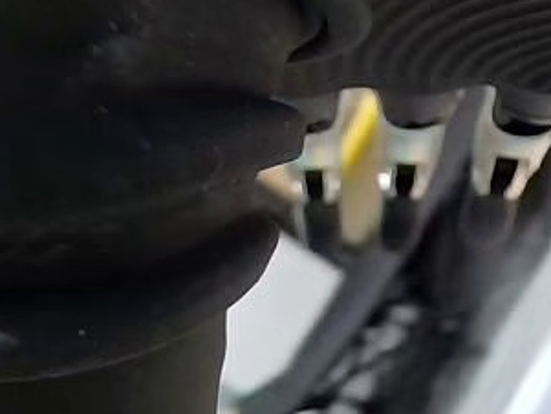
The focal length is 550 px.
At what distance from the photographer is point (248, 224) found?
68 millimetres

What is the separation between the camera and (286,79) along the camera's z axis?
87 millimetres

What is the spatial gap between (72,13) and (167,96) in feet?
0.033

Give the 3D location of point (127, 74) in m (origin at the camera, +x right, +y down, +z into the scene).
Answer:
(-0.013, -0.011, 0.052)

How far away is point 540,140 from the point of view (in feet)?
0.418

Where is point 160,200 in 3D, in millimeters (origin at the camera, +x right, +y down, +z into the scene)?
(-11, 0, 55)

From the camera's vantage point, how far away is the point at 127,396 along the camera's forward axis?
2.43 inches

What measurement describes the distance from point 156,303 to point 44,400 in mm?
17

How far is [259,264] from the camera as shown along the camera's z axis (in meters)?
0.068

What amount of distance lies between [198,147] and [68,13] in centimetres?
1.5

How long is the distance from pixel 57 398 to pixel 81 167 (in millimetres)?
26

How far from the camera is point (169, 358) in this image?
6.3 cm

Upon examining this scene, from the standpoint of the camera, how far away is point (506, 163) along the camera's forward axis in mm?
132

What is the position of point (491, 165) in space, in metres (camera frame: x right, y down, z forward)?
(0.053, -0.010, 0.136)

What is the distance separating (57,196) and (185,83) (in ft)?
0.052

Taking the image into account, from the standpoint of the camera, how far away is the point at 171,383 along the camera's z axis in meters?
0.064

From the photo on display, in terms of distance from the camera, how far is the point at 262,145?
62mm
